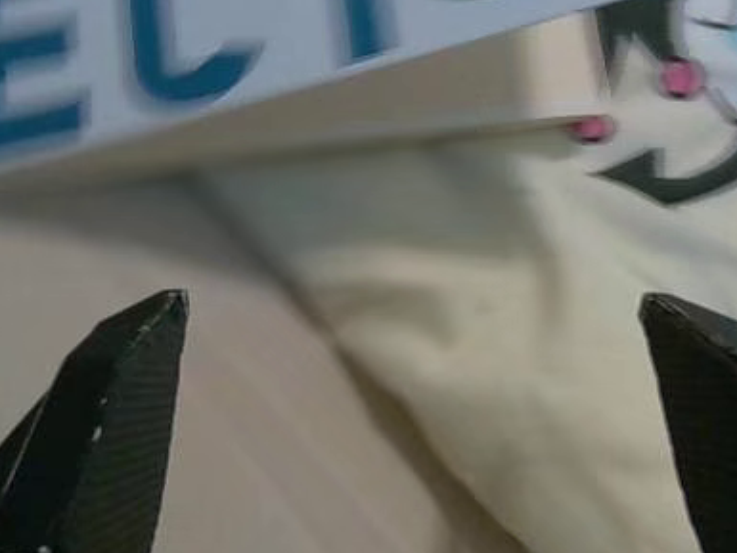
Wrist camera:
What's the camera's distance to the surface at [58, 35]? Answer in a sentence.
I'd estimate 14.8 cm.
Depth to the surface at [259, 488], please. Tell me briefly.
About 15.3 cm from the camera.
Give me the depth of the surface at [594, 280]. Tell me briefly.
Roughly 17.0 cm.
